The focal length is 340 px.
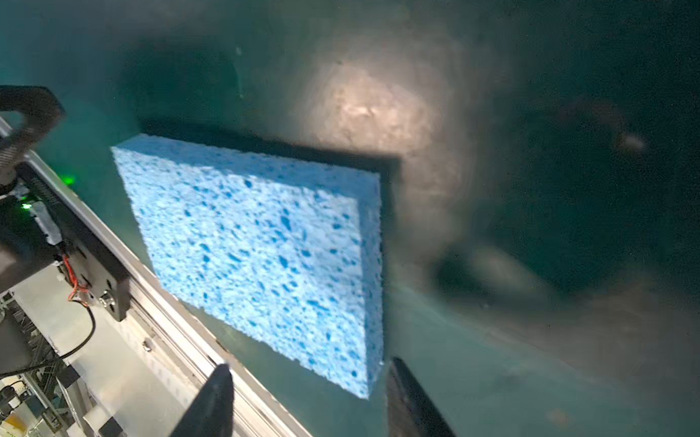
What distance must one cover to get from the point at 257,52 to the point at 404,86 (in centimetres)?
4.8

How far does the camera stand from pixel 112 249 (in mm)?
230

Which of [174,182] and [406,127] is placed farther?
[174,182]

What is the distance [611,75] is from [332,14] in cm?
6.0

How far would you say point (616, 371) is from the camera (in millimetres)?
100

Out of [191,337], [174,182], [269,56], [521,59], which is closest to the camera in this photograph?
[521,59]

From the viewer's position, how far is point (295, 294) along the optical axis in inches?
4.69

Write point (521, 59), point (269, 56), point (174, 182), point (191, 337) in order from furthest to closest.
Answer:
point (191, 337)
point (174, 182)
point (269, 56)
point (521, 59)

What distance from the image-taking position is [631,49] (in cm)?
6.8

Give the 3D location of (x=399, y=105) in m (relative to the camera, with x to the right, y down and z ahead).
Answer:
(0.012, -0.028, 0.090)

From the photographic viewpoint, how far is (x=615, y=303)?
91mm

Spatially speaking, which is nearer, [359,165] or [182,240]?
[359,165]

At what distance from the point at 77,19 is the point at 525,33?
0.581ft

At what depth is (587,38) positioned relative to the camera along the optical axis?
0.069 metres

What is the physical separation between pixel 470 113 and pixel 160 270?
6.11 inches

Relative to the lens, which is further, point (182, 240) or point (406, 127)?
point (182, 240)

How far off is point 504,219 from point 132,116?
0.516 ft

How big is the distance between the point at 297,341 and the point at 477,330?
0.203 feet

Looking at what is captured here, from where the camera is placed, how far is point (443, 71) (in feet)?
0.269

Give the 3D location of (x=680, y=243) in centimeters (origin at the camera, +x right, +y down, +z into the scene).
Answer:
(6.5, 0.4, 8.0)

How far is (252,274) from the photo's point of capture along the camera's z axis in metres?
0.126

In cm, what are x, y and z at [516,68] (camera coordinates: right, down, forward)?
(3.4, -3.0, 7.6)

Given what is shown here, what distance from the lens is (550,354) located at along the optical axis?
4.15 inches
